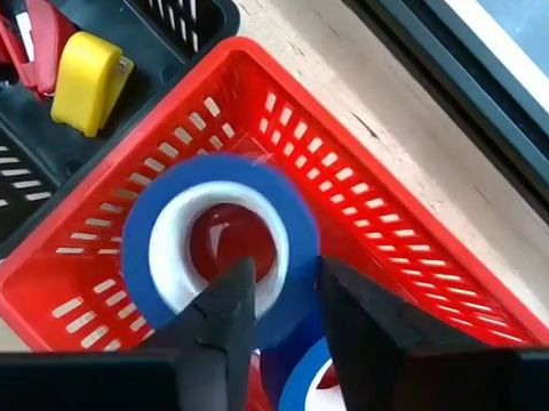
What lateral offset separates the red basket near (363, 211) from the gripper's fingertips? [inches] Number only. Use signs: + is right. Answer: +1.2
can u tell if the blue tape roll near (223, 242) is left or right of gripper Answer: left
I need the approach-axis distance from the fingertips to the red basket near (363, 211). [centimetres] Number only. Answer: 3.3
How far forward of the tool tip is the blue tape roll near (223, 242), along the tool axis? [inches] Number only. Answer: 1.9
